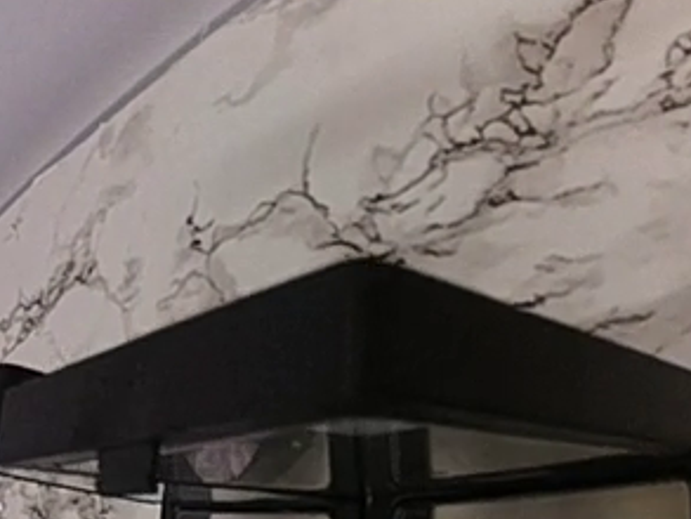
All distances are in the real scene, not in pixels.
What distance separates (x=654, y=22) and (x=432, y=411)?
110 millimetres

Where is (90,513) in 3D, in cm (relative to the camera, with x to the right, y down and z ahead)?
(-8.1, 7.8, 23.9)

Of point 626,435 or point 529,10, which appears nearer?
point 626,435

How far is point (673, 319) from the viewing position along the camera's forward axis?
12.1 centimetres

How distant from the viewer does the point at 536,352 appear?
0.069 metres

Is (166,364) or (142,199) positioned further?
(142,199)

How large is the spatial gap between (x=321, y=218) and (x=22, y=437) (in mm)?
111

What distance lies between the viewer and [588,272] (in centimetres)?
13.5

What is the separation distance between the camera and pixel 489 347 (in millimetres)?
65

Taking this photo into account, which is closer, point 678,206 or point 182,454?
point 182,454

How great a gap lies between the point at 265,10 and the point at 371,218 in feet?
0.332

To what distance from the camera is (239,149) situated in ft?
0.760

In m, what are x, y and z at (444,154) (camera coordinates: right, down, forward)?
(0.021, -0.022, 0.170)

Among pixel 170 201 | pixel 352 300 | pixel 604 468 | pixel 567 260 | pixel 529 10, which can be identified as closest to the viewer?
pixel 352 300

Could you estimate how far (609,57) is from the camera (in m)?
0.145

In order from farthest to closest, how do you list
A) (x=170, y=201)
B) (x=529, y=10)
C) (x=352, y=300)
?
(x=170, y=201), (x=529, y=10), (x=352, y=300)

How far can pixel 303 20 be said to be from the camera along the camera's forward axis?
0.752 feet

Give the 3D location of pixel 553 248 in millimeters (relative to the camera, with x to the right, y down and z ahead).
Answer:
(37, -2, 142)

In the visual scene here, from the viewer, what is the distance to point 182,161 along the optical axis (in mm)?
256

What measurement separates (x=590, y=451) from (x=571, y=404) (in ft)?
0.057

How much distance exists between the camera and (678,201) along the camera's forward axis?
12.6cm

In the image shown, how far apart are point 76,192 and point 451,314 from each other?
0.286 m
